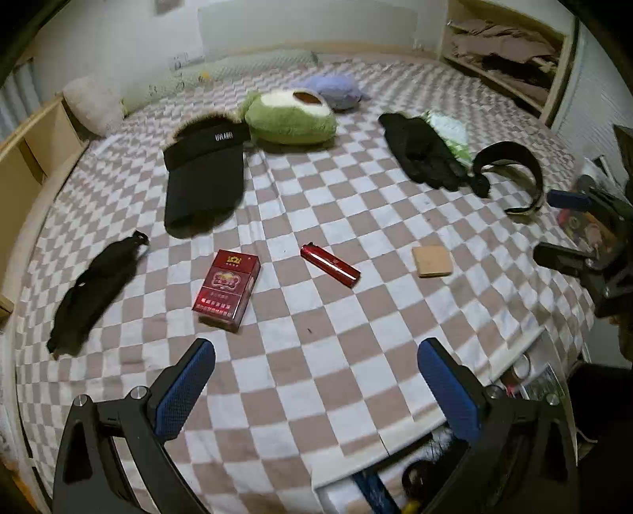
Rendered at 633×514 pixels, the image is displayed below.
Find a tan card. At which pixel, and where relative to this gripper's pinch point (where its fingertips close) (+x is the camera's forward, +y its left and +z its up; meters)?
[432, 260], offset (0.161, -0.155, 0.048)

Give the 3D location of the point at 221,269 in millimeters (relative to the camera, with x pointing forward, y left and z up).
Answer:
(275, 110, 2)

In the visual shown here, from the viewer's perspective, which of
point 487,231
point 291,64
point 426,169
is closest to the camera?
point 487,231

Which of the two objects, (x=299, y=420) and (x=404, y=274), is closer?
(x=299, y=420)

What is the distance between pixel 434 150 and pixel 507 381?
0.413 meters

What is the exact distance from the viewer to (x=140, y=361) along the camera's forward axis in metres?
0.223

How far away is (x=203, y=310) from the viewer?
24.6cm

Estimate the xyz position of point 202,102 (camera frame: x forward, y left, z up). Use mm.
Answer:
(623, 385, 579)

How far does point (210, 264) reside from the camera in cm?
30.5

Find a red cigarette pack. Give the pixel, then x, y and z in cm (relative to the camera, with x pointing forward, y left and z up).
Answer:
(227, 290), at (26.1, 9.8, -2.2)

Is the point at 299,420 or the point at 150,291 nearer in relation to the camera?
the point at 299,420

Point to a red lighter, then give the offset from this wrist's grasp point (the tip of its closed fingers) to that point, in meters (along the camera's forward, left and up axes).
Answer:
[330,265], offset (0.161, -0.020, 0.041)

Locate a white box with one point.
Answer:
(336, 496)

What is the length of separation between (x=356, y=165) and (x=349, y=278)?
0.235 m

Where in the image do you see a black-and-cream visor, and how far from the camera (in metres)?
(510, 174), 0.410 metres

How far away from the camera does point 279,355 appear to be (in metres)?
0.243

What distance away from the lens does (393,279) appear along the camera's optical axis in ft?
0.940

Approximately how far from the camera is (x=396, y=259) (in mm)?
300

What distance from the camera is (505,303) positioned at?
0.257 metres

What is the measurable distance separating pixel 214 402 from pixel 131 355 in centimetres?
12.9

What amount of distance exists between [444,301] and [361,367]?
5.21 inches

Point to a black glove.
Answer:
[419,150]

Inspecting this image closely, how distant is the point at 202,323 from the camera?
26.0 cm
